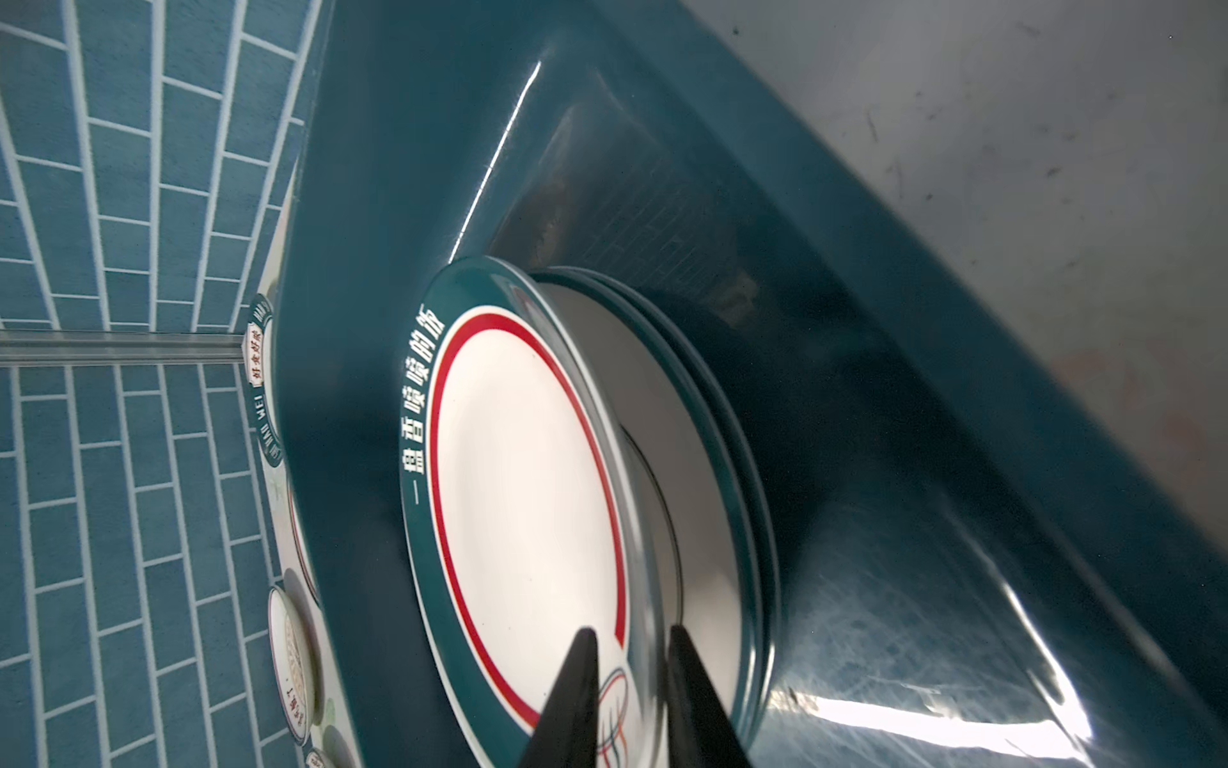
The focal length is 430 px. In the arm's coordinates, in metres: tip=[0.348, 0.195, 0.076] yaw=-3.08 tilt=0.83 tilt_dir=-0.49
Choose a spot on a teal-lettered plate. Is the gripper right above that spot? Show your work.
Teal-lettered plate: pixel (531, 555)
Going straight down, the gripper lands at: (619, 648)
Gap right in the image ≈ -0.075 m
Gap up in the image ≈ -0.010 m (measured in the arm's xy plane; from this camera angle, the point appears above the landing spot)
Image right, in the arm's axes = (cos(yaw), sin(yaw)) = (cos(-3.08), sin(-3.08)) = (-0.998, -0.062)
Image up, in the arm's axes = (-sin(yaw), cos(yaw)) = (0.062, -0.998)
Move = gap right × image right + gap up × image up = -0.075 × (-0.998, -0.062) + (-0.010) × (0.062, -0.998) = (0.074, 0.015) m
Goal = tip + move = (0.348, 0.195) + (0.074, 0.015) = (0.422, 0.210) m
Distance to move = √(0.074² + 0.015²) = 0.076 m
Lined up (within 0.02 m)? 0.076 ≥ 0.02, so no
